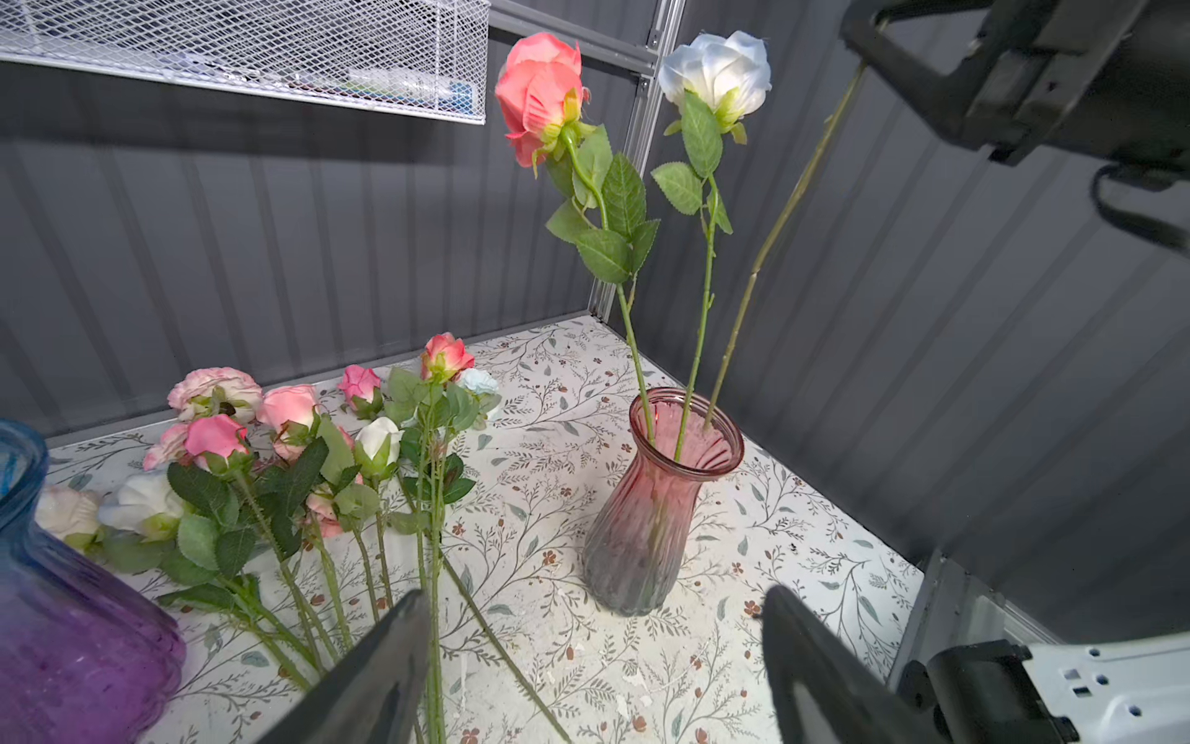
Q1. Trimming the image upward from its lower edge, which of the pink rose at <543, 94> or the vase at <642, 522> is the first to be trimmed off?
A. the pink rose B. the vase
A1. B.

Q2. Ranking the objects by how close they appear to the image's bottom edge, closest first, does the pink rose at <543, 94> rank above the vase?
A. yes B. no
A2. B.

